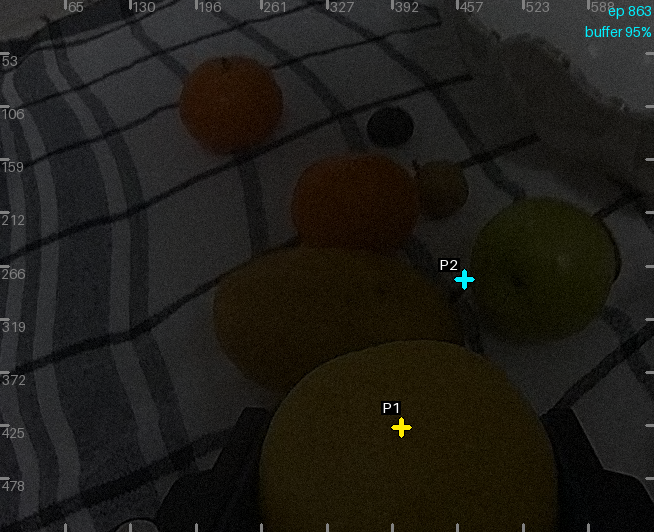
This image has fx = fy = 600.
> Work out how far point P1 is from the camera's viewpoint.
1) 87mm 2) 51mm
1
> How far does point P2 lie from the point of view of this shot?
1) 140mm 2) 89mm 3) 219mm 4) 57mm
3
